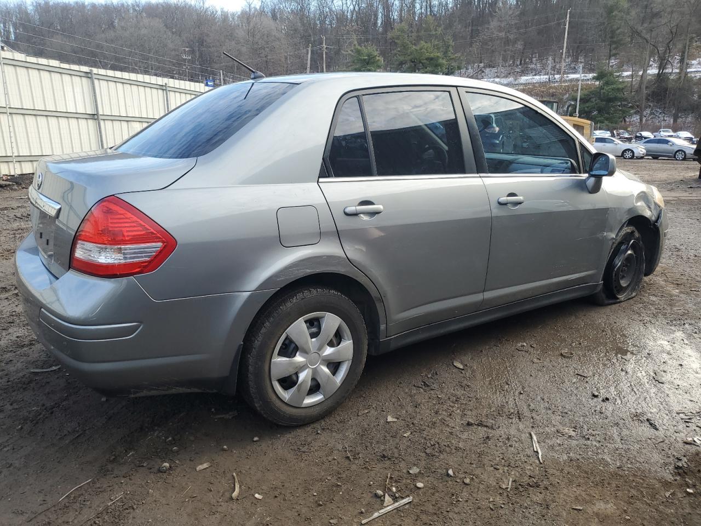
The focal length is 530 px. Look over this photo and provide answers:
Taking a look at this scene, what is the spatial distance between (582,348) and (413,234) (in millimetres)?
1664

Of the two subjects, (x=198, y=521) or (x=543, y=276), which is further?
(x=543, y=276)

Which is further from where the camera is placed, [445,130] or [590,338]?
[590,338]

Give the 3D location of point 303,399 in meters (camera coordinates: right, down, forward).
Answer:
(-0.23, 0.66, 2.58)

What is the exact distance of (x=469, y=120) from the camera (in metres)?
3.16

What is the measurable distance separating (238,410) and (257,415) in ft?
0.41

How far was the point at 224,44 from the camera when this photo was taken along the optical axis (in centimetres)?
5712

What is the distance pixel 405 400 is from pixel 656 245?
293 centimetres

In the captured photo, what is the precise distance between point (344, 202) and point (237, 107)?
0.77m

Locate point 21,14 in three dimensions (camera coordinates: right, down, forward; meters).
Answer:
(-26.55, -20.02, 42.72)

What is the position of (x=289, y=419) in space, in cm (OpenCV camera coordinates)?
(-29, 76, 257)

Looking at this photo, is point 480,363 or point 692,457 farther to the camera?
point 480,363

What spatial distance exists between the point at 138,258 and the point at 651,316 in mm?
3849

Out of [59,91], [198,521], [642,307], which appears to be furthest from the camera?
[59,91]

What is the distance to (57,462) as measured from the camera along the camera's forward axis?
234 cm

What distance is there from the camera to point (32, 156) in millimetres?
12625

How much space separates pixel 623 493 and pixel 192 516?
174 centimetres

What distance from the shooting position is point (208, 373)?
231cm

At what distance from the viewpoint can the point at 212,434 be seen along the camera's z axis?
258cm

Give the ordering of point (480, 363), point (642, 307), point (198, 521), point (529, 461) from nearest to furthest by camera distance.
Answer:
point (198, 521) → point (529, 461) → point (480, 363) → point (642, 307)

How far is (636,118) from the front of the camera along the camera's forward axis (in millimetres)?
59250

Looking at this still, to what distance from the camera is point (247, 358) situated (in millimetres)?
2385

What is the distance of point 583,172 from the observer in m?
3.76
